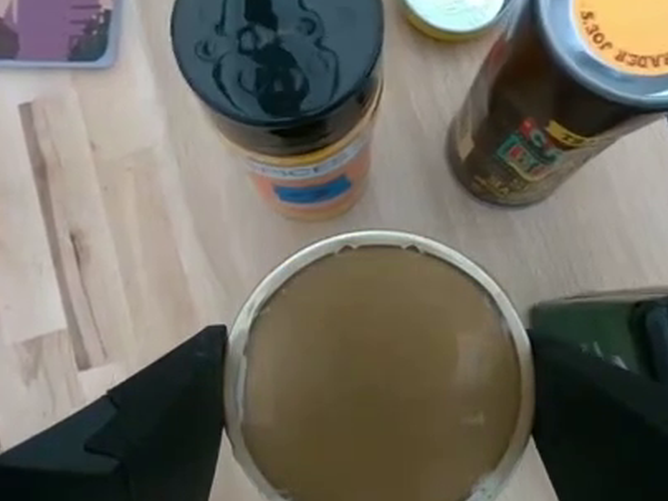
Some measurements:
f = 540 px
Operator: For this image, determine the depth of pixel (232,379). Measure in millimeters. Answer in a sentence.
Robot: The distance from the camera to pixel (232,379) is 97 mm.
Operator: Give the depth of pixel (425,319) relative to the camera. Measure in millimeters. Answer in a sentence.
Robot: In camera coordinates, pixel (425,319) has a depth of 100 mm.
Operator: Tell me the distance from the viewpoint to pixel (453,171). Measure in millimeters. Answer in a sentence.
Robot: By my estimate, pixel (453,171) is 216 mm from the camera.
Operator: What distance is pixel (366,83) from the camera at, in millimeters? Answer in a sentence.
Robot: In camera coordinates, pixel (366,83) has a depth of 112 mm.
